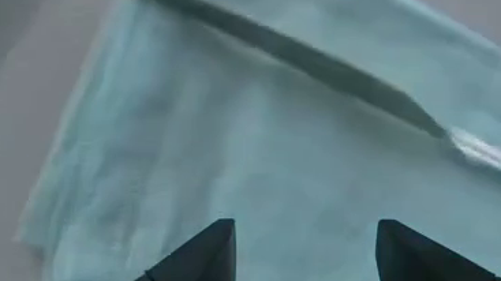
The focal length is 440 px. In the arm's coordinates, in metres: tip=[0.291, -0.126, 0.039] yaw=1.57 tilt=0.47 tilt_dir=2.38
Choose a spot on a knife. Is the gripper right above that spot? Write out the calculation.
Knife: pixel (378, 86)
Going straight down, the gripper lands at: (272, 225)
Error right in the image ≈ 0.038 m
Error up in the image ≈ 0.045 m
Image right, in the arm's axes = (cos(yaw), sin(yaw)) = (cos(1.57), sin(1.57)) = (0.001, 1.000)
Image up, in the arm's axes = (-sin(yaw), cos(yaw)) = (-1.000, 0.001)
Move = error right · image right + error up · image up = 0.038 · (0.001, 1.000) + 0.045 · (-1.000, 0.001) = (-0.045, 0.038) m
Target = tip + move = (0.291, -0.126) + (-0.045, 0.038) = (0.246, -0.088) m
Distance to move = √((-0.045)² + 0.038²) = 0.059 m
Lined up (within 0.02 m)? 0.059 ≥ 0.02, so no
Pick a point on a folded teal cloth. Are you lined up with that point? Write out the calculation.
Folded teal cloth: pixel (283, 163)
Going straight down, the gripper lands at: (272, 225)
Error right in the image ≈ 0.004 m
Error up in the image ≈ 0.020 m
Image right, in the arm's axes = (cos(yaw), sin(yaw)) = (cos(1.57), sin(1.57)) = (0.001, 1.000)
Image up, in the arm's axes = (-sin(yaw), cos(yaw)) = (-1.000, 0.001)
Move = error right · image right + error up · image up = 0.004 · (0.001, 1.000) + 0.020 · (-1.000, 0.001) = (-0.020, 0.004) m
Target = tip + move = (0.291, -0.126) + (-0.020, 0.004) = (0.271, -0.122) m
Distance to move = √((-0.020)² + 0.004²) = 0.02040 m
Lined up (within 0.02 m)? 0.02040 ≥ 0.02, so no
